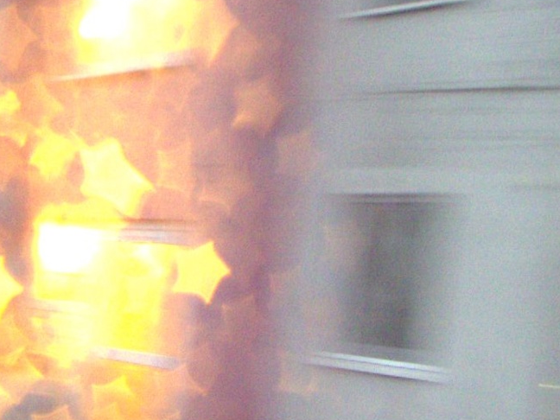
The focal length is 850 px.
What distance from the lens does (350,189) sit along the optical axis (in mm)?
7059

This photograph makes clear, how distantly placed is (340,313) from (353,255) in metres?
0.47

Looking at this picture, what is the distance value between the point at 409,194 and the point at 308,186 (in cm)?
92

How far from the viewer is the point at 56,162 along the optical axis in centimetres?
790

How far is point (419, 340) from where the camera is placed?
660 centimetres

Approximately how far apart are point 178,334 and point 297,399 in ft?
3.80

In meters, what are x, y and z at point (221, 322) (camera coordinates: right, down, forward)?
(-0.46, 0.85, 6.64)

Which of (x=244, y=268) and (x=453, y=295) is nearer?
(x=453, y=295)

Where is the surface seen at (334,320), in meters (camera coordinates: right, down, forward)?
(0.45, 0.87, 7.02)

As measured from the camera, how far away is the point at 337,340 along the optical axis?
703cm

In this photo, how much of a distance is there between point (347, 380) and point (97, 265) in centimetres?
245

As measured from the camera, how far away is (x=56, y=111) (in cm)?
801

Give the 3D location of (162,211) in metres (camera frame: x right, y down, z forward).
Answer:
(-0.98, 0.01, 7.05)

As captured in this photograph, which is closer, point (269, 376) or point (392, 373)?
point (392, 373)

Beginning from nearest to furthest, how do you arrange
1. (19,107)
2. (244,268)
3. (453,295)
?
(453,295), (244,268), (19,107)

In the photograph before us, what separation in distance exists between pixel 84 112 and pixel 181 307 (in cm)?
214

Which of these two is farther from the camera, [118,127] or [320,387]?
[118,127]

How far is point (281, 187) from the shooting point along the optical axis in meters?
7.22

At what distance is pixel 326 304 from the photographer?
7.04m

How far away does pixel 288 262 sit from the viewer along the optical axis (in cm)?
730

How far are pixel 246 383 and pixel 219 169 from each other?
1673 mm

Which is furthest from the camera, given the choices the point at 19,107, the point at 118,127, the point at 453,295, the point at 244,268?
the point at 19,107

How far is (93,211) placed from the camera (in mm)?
7522
